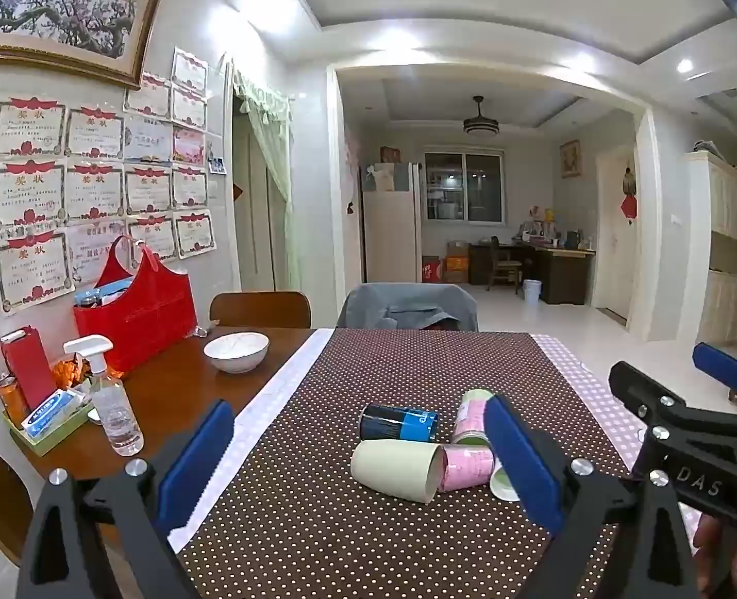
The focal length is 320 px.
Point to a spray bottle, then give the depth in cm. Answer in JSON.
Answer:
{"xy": [107, 400], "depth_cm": 36.8}

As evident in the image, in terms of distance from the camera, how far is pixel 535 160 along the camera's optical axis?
4.256 meters

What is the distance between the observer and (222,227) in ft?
4.900

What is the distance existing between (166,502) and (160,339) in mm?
947

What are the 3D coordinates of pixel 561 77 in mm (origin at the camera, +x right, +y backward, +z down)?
(1651, -1822, -1893)

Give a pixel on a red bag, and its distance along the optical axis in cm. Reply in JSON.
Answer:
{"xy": [144, 307], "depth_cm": 74.0}

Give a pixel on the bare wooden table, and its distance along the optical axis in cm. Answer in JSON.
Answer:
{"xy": [174, 395], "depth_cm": 58.0}

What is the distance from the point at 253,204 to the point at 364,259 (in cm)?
197.1

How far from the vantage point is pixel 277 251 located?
97.09 inches

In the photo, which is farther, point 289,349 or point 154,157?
point 154,157

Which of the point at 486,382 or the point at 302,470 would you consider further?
the point at 486,382

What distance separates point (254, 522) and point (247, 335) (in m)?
0.565

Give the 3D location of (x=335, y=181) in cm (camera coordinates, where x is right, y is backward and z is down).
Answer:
(-25.8, -240.0, -93.7)

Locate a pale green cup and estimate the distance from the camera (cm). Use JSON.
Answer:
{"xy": [399, 469], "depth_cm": 33.0}

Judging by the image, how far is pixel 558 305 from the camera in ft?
11.819

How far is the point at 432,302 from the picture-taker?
1.160 m

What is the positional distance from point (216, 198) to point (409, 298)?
1075 mm

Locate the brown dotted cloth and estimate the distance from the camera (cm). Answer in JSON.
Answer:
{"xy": [355, 534], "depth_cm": 29.1}

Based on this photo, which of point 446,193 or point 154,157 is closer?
point 154,157

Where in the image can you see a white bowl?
(236, 351)

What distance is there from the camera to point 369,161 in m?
4.005

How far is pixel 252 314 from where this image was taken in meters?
1.145

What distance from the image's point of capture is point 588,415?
0.459 m
